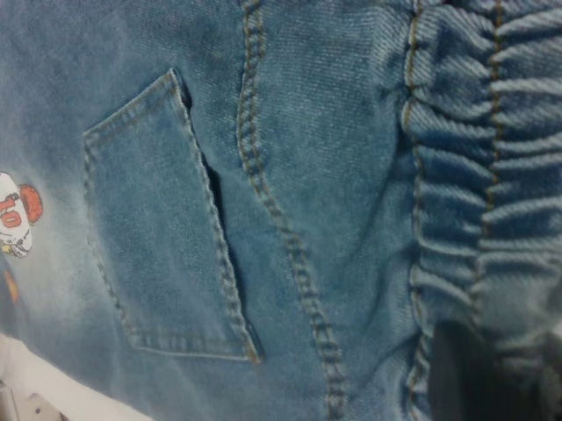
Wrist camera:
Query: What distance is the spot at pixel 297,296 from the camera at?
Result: Approximately 186 millimetres
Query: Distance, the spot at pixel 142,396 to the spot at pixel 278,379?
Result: Approximately 126 millimetres
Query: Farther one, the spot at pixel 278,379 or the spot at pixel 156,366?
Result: The spot at pixel 156,366
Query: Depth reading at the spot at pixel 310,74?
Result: Approximately 157 millimetres
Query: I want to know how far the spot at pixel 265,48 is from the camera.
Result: Approximately 169 millimetres
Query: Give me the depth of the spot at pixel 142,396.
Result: Approximately 301 millimetres
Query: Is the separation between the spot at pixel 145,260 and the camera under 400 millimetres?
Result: Yes
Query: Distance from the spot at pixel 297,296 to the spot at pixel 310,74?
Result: Approximately 76 millimetres
